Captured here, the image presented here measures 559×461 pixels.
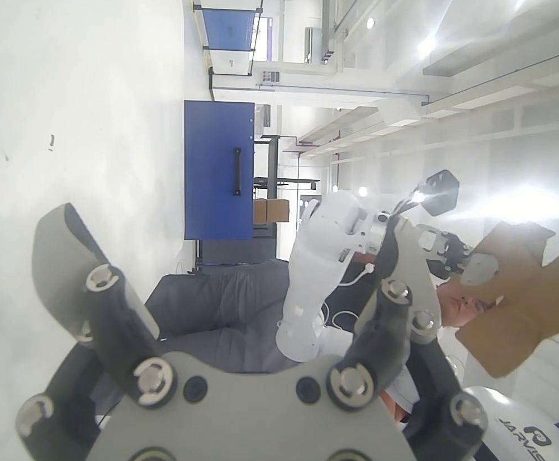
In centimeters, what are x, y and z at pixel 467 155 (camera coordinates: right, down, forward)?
(335.3, -133.2, 485.7)

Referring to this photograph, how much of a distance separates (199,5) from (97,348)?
195.11 inches

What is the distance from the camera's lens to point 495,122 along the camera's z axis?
4436 millimetres

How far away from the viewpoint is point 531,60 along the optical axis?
373.8 centimetres

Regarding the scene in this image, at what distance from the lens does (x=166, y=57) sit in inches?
17.59

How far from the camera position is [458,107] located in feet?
15.661

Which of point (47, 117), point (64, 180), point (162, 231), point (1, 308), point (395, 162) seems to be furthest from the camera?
point (395, 162)

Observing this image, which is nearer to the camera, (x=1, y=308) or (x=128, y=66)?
(x=1, y=308)

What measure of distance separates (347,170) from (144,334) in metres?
7.890

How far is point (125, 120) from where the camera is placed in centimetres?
28.8

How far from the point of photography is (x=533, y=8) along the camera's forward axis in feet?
10.472

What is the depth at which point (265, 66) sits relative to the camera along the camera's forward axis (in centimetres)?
522.1

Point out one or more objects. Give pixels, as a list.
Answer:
- carton [527,295]

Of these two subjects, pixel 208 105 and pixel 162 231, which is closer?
pixel 162 231

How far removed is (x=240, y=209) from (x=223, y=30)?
4.723 metres

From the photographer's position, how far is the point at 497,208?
4414mm

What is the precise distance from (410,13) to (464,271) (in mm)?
6083

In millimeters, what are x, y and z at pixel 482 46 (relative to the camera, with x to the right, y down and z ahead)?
(3259, -2912, 4048)
